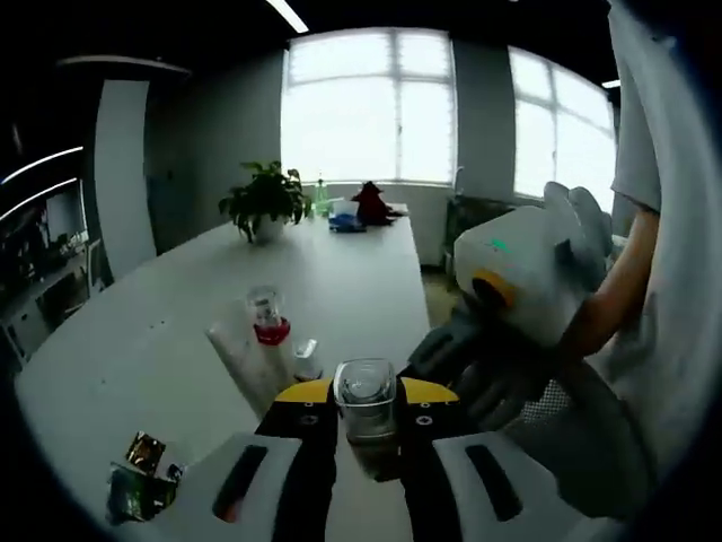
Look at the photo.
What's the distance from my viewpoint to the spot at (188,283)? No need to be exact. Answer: 589 millimetres, roughly.
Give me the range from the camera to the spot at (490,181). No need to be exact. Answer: 2019 millimetres or so.
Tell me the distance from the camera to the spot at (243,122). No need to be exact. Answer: Maybe 2020 millimetres.
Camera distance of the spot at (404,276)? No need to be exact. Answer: The depth is 639 millimetres.
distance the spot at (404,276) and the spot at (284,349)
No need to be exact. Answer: About 454 millimetres.
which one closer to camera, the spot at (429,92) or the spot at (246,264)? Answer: The spot at (246,264) is the nearer one.
